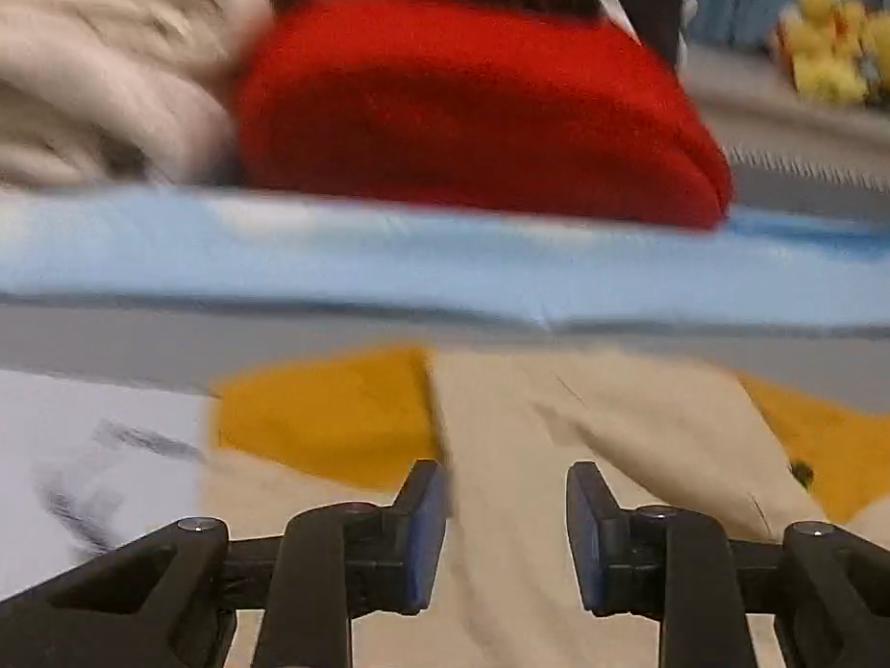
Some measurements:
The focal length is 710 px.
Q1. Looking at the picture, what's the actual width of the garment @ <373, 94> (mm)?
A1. About 222 mm.

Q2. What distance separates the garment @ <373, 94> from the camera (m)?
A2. Looks like 0.682 m.

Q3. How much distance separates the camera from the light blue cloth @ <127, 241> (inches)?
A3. It's about 24.2 in away.

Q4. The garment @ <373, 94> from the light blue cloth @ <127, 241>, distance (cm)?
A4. Close to 28.5 cm.

